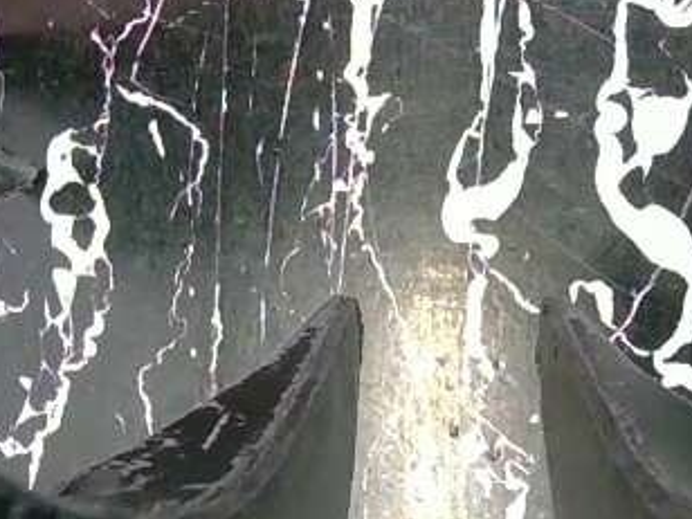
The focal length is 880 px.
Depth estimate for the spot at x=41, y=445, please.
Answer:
Approximately 283 mm.
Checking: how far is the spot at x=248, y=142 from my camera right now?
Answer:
Approximately 249 mm.
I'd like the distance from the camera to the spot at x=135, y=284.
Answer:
Approximately 266 mm.
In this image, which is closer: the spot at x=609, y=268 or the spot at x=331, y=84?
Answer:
The spot at x=609, y=268.
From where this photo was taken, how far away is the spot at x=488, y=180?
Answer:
Approximately 218 mm.
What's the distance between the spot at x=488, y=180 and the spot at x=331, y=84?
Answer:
Approximately 52 mm.
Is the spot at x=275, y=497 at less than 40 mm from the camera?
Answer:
Nope.
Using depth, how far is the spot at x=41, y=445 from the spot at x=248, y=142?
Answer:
Approximately 114 mm.
